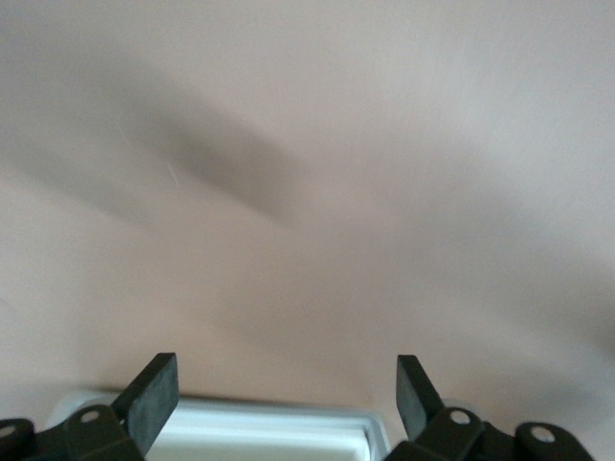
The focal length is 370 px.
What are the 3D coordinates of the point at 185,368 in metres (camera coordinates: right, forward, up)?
(-0.110, 0.326, -0.118)

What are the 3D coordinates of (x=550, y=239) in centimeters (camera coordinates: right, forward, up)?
(18.0, 27.7, -0.4)

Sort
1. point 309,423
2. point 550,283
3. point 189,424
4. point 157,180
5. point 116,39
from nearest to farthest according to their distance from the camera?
point 116,39, point 157,180, point 550,283, point 189,424, point 309,423

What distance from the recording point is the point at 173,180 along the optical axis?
238 millimetres

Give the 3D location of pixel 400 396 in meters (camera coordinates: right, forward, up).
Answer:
(0.035, 0.146, -0.064)

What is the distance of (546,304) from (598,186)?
107 millimetres

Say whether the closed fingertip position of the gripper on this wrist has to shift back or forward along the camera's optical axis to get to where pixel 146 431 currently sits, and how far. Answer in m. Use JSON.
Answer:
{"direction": "back", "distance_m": 0.040}

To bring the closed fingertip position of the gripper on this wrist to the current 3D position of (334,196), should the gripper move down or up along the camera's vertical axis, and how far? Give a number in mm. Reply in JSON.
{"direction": "up", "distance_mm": 88}

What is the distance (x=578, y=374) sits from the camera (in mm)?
359

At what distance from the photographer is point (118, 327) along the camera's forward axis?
298mm

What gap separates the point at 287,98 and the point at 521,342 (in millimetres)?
292

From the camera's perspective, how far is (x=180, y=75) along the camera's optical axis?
208 millimetres

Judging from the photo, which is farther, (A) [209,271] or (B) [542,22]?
(A) [209,271]

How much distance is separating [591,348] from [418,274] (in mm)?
198

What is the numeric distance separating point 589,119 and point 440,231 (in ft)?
0.374

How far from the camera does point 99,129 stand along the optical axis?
0.220 metres

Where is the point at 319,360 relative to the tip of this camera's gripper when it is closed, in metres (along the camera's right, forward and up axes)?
(0.018, 0.166, -0.050)

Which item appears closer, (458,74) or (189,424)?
(458,74)

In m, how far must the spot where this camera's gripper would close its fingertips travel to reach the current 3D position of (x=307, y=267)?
0.120

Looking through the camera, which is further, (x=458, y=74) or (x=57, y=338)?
(x=57, y=338)

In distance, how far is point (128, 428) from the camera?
11.4 centimetres

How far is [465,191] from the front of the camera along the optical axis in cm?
25.4

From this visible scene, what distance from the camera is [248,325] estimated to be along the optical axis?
11.98 inches

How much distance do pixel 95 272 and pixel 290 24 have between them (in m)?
0.215

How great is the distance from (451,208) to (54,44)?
25.7 cm

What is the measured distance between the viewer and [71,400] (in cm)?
31.2

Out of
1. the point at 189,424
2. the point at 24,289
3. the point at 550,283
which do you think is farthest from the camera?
the point at 189,424
